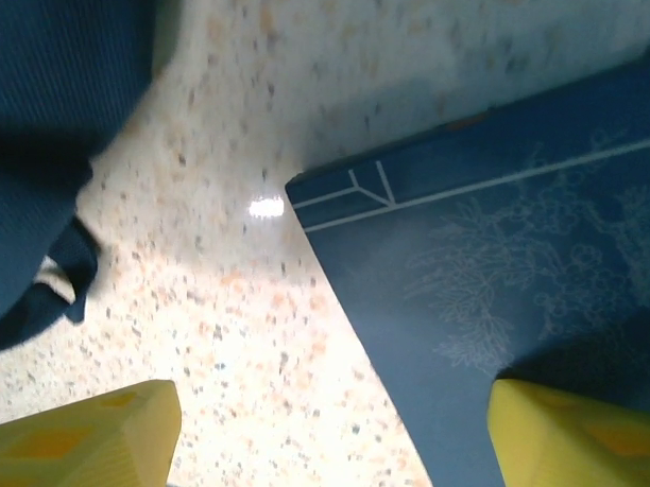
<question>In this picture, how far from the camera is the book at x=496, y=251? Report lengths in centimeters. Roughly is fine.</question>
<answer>About 8 centimetres</answer>
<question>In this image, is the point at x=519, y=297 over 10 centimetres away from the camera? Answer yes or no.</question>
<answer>No</answer>
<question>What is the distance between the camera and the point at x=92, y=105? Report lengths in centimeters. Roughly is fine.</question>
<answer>About 8 centimetres</answer>
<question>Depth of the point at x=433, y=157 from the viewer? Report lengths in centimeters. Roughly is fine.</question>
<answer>About 7 centimetres</answer>
